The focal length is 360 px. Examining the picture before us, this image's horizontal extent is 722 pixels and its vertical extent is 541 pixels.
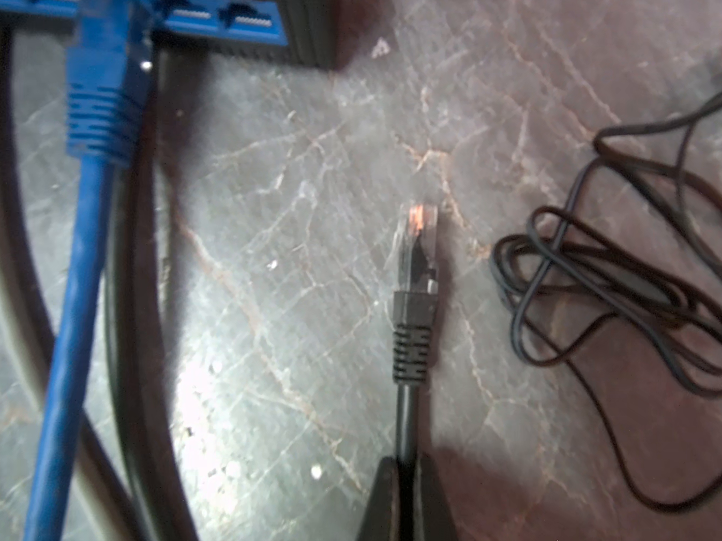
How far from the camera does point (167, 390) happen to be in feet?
0.33

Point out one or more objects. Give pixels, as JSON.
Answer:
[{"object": "smooth black round cable", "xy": [406, 418]}]

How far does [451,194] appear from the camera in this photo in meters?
0.10

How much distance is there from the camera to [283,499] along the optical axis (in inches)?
3.86

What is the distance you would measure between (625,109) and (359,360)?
108 millimetres

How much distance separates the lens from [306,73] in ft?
0.35

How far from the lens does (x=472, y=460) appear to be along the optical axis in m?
0.10

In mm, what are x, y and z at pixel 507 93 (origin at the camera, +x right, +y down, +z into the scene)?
(44, -50, 105)

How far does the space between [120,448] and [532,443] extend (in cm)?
10.8

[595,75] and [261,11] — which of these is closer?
[261,11]

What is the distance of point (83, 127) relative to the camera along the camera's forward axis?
3.35 inches

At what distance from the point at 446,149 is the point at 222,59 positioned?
0.07 m

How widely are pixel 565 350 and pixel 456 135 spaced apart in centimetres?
6.6

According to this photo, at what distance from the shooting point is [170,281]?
10.3cm

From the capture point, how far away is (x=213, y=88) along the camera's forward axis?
0.11 meters

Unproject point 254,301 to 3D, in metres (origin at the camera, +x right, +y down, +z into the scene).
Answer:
(-0.028, 0.008, 0.102)
